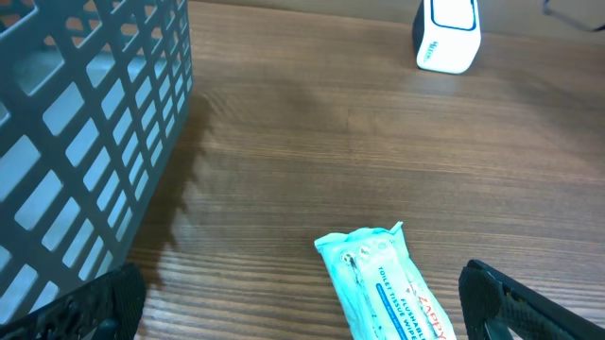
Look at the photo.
Is the point at (418,261) more distant from the camera than 700 mm?
[1] No
[2] Yes
=> 1
Is the point at (533,76) more distant from the camera than 780 mm?
[1] Yes
[2] No
=> 2
Is the point at (255,187) more distant from the camera than 100 mm?
[1] Yes
[2] No
=> 1
Is the point at (216,117) more distant from the camera than 200 mm?
[1] No
[2] Yes
=> 2
Is the point at (500,300) more distant from the camera than 120 mm?
[1] No
[2] Yes
=> 1
Is the point at (195,312) more distant from the camera than 100 mm?
[1] No
[2] Yes
=> 2
How far does the camera sit from the point at (357,320)?
[1] 234 mm
[2] 507 mm
[3] 2388 mm
[4] 1100 mm
=> 1
